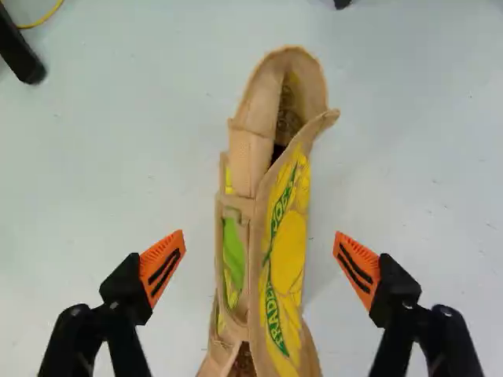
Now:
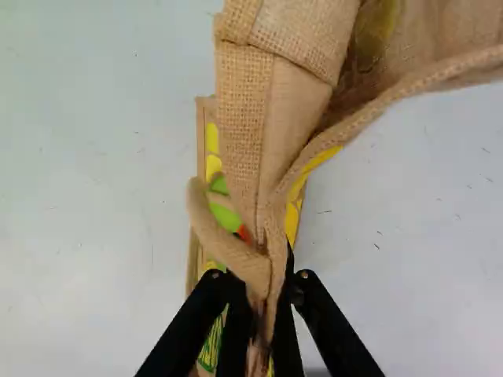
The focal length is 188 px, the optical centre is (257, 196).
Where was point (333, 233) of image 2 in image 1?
[317, 259]
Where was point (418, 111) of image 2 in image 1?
[373, 156]
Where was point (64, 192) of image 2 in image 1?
[84, 228]
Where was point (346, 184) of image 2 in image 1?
[322, 215]
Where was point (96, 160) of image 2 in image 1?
[115, 201]
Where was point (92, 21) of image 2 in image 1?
[122, 99]
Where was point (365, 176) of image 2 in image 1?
[338, 208]
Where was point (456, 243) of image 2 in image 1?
[428, 265]
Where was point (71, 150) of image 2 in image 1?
[95, 194]
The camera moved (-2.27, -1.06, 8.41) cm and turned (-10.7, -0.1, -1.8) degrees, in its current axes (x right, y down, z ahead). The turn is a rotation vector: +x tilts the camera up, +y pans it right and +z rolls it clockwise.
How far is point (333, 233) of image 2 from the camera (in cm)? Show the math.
Match in image 1: (317, 259)
Lens distortion: small
Without the rotation = (317, 259) rotated by (10.7, 0.1, 1.8) degrees = (313, 224)
Disparity in x = 313 - 333 = -20 px
Pixels from centre = 313 - 257 = 56 px
Depth = (focal length * move right - pixels from centre * move ahead) / disparity = (188 * (-2.27) - 56 * 8.41) / (-20) = (-426.76 - 470.96) / (-20) = -897.72 / (-20) = 44.9 cm
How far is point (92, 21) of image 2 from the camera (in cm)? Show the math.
Match in image 1: (122, 99)
Lens distortion: too large to triangulate
Depth by eye ~ 34.6 cm
